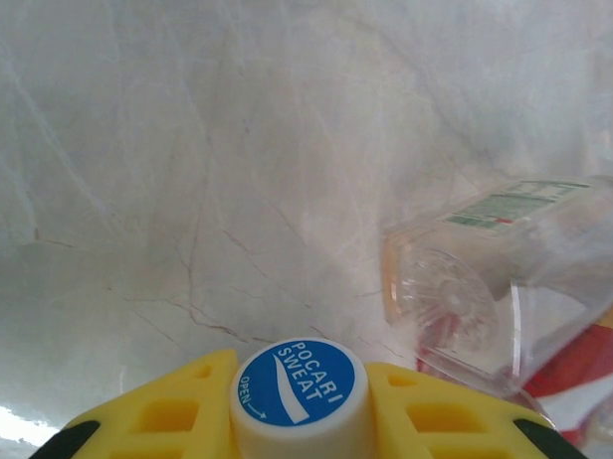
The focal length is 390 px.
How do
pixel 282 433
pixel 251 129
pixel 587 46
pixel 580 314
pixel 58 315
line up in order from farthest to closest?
pixel 587 46 > pixel 580 314 > pixel 251 129 > pixel 58 315 > pixel 282 433

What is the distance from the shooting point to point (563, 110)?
0.754ft

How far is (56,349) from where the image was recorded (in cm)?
9.9

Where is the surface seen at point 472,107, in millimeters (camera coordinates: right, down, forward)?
(76, -56, 179)

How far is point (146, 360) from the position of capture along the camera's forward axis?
11.3 centimetres

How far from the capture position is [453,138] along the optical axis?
175 millimetres

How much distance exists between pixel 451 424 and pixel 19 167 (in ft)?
0.348

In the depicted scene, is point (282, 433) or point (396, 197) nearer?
point (282, 433)

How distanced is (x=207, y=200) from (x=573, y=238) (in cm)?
13.1

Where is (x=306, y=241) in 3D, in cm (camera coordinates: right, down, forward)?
(0.0, 0.4, 13.9)

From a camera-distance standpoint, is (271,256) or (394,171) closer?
(271,256)

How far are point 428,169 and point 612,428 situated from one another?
21.2 centimetres

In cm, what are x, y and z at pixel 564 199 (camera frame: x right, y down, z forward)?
(10.1, -1.2, 15.3)

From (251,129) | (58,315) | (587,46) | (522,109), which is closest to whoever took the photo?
(58,315)

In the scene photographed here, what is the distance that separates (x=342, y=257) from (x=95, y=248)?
0.086 m

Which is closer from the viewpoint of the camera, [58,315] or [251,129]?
[58,315]

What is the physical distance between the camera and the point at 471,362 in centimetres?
14.0

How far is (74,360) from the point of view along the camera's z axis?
0.102m

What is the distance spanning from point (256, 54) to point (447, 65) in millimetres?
90

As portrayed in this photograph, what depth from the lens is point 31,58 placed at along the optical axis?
0.085 meters

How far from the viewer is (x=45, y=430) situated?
10.1 cm

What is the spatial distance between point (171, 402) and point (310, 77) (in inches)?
4.03

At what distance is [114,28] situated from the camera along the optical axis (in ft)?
0.306
